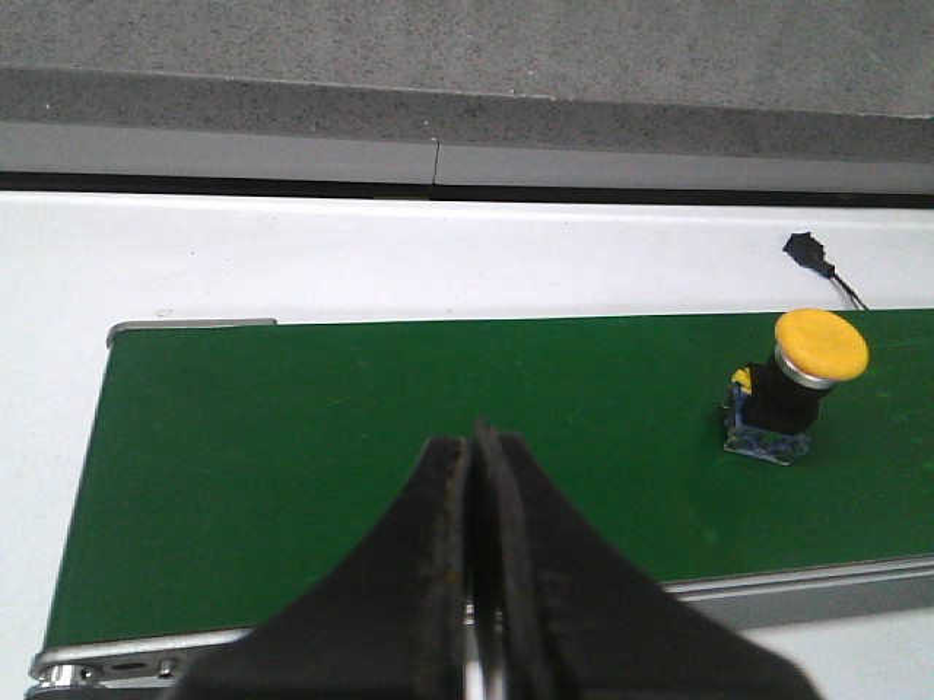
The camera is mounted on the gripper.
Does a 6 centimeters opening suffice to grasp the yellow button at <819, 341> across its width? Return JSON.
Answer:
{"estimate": true}
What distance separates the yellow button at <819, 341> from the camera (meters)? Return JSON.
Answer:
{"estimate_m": 0.309}
